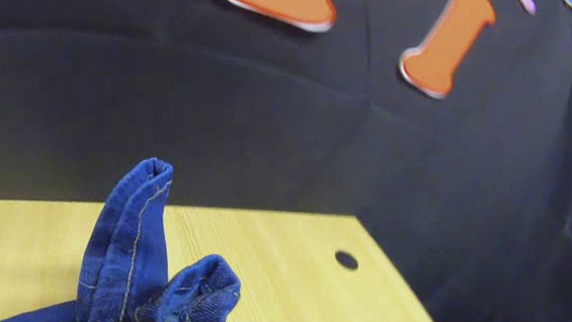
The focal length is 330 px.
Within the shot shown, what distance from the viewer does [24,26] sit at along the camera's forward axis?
0.810ft

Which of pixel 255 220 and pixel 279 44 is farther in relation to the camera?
pixel 255 220

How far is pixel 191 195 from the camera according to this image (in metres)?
0.535

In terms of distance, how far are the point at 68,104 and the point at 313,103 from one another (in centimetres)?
33.6

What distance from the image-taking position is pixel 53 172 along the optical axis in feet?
1.285

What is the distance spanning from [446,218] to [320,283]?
52.1cm

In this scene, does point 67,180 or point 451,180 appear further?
point 451,180

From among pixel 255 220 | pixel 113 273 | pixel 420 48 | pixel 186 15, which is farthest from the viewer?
pixel 255 220

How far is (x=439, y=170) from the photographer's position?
667mm

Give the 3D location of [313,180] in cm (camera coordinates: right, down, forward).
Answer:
(5.1, 4.0, 60.3)

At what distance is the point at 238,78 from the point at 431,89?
1.070 ft

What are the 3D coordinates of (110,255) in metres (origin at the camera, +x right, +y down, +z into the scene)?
(-0.065, 0.039, 0.103)

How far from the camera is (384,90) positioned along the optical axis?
1.605ft

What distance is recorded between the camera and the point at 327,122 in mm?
512

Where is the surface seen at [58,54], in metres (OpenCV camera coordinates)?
(-0.239, -0.159, 0.289)

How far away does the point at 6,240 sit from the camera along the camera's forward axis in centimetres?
33.0

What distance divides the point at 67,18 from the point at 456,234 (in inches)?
39.68

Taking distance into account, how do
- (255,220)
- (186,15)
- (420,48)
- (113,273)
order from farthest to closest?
(255,220)
(420,48)
(186,15)
(113,273)

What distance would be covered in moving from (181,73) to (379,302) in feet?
1.706

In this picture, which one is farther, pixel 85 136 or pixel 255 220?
pixel 255 220

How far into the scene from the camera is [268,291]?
44.0 centimetres

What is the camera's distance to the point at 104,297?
0.306ft

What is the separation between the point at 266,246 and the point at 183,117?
280 mm
